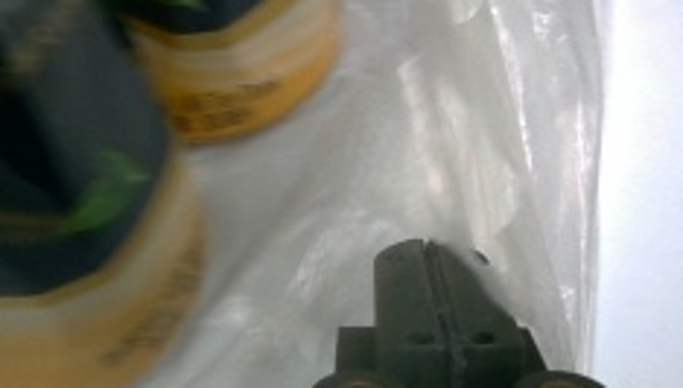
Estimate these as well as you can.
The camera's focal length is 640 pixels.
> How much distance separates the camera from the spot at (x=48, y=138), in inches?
2.7 inches
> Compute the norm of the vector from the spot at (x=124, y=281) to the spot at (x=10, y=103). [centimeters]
3.2 centimeters
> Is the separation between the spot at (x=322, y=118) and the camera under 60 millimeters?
no
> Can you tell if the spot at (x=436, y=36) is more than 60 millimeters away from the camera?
yes
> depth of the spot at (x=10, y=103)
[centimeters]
6.3 centimeters
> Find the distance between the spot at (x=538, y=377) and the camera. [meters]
0.073 meters
